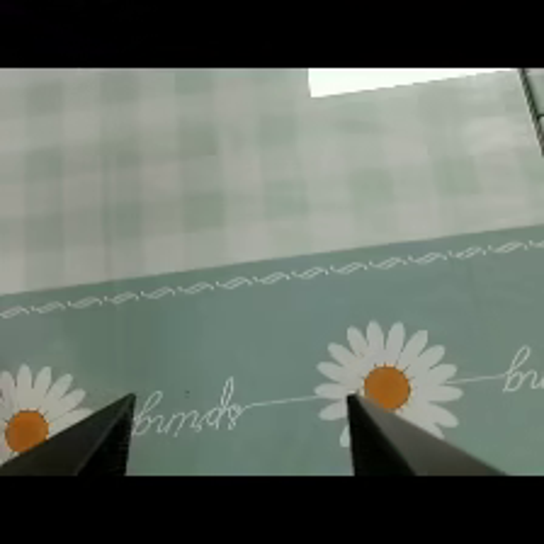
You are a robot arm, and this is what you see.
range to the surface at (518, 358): 46 cm
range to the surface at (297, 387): 48 cm
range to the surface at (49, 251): 54 cm
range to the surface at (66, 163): 57 cm
